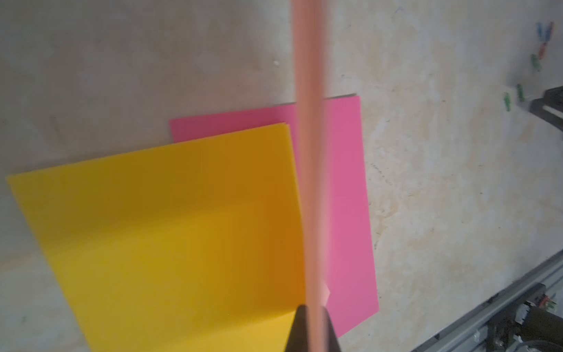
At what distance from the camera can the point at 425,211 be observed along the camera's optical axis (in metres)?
0.25

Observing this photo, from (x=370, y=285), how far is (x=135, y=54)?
0.826 feet

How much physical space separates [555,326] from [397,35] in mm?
488

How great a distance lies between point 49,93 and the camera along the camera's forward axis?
0.413 ft

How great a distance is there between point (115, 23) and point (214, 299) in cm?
16.3

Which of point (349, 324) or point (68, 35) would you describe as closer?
point (68, 35)

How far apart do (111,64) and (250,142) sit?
3.21 inches

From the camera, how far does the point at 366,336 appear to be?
0.751 feet

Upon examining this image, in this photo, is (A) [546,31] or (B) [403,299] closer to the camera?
(B) [403,299]

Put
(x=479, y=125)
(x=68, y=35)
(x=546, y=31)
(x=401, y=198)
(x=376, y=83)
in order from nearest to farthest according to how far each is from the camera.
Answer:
(x=68, y=35), (x=376, y=83), (x=401, y=198), (x=479, y=125), (x=546, y=31)

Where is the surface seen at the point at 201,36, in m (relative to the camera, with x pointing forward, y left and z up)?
(0.148, 0.047, 0.079)

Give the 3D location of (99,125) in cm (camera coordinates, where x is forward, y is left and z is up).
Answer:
(13.4, 9.5, 2.5)

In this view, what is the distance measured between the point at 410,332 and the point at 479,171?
214 millimetres

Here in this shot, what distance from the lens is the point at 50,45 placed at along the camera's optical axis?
0.408 ft

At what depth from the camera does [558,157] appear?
1.253 feet

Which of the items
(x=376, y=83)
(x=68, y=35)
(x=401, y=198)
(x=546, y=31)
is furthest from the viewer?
(x=546, y=31)

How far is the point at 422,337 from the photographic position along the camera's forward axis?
27.0cm

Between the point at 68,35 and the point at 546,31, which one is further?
the point at 546,31

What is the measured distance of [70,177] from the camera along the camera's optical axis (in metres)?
0.13

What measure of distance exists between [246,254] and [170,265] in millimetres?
48

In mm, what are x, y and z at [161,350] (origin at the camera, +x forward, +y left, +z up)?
(153, 76, -105)

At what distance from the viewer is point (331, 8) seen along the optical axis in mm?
178

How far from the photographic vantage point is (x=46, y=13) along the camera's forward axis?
0.404ft
